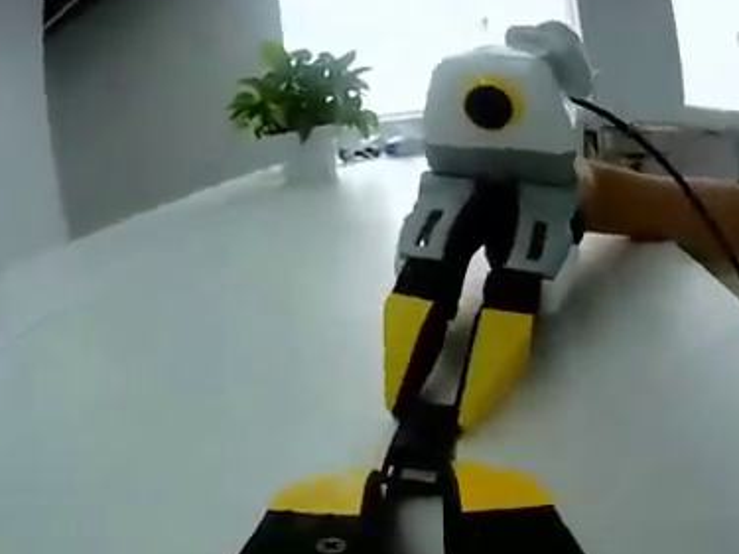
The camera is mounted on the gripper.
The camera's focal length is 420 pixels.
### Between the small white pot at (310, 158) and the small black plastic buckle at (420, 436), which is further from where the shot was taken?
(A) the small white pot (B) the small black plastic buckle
A

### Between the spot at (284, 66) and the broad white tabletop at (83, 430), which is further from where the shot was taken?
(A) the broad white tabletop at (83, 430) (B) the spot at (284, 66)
B

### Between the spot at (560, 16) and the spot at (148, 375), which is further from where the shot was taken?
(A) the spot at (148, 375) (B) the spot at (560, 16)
B

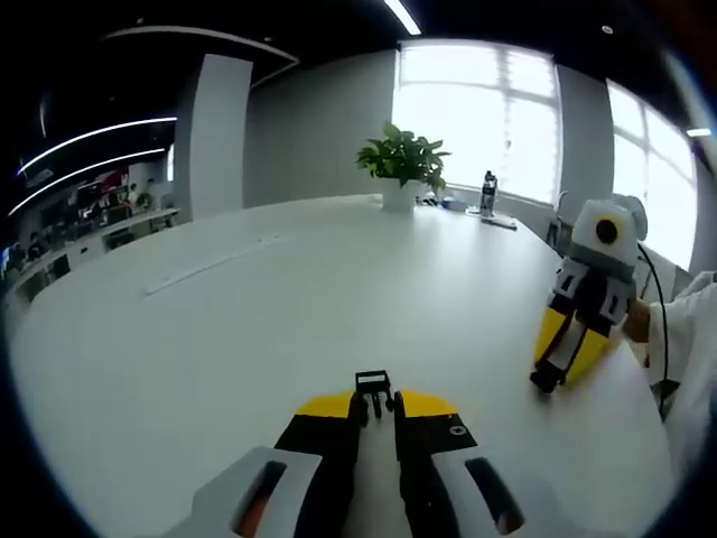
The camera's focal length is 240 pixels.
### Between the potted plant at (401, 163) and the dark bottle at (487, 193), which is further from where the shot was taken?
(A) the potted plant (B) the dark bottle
B

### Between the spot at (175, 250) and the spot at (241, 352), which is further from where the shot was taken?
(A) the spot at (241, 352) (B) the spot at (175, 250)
B

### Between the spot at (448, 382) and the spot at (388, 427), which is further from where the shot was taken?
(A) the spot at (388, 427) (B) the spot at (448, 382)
B

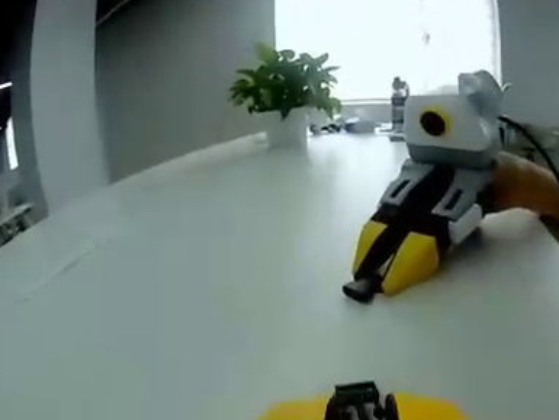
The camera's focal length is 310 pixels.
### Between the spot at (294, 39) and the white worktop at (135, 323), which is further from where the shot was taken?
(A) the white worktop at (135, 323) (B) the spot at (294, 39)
B

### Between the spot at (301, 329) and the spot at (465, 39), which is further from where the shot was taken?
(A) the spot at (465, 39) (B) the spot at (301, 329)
A

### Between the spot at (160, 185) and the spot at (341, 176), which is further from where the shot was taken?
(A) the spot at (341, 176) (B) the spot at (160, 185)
B

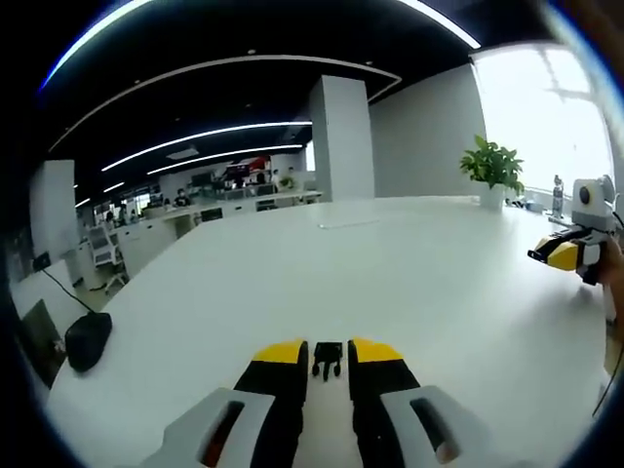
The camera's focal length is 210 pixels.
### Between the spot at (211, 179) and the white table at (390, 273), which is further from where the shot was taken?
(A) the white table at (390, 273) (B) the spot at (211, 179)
B

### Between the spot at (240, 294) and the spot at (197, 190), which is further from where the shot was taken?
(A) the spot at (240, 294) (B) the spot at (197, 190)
B

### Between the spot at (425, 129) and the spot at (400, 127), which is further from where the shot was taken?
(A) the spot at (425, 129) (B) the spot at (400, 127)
B

